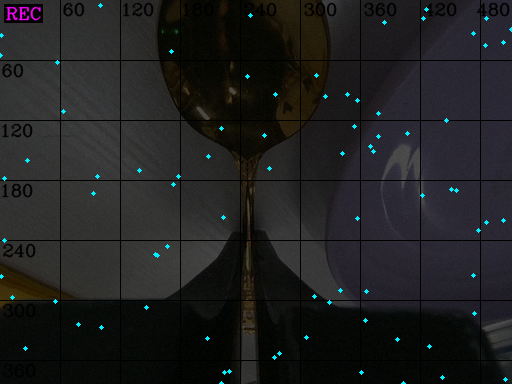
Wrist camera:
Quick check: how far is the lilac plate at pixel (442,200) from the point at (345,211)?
4.6 centimetres
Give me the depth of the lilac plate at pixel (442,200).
14.7 centimetres
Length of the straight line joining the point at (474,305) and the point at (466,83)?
14.7 centimetres
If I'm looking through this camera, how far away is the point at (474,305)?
19.2 centimetres
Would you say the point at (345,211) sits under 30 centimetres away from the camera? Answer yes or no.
yes
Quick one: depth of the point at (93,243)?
15.1 centimetres
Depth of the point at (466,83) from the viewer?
10.7 centimetres
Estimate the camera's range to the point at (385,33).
10.0 centimetres
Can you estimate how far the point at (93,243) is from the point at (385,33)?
14.5 centimetres
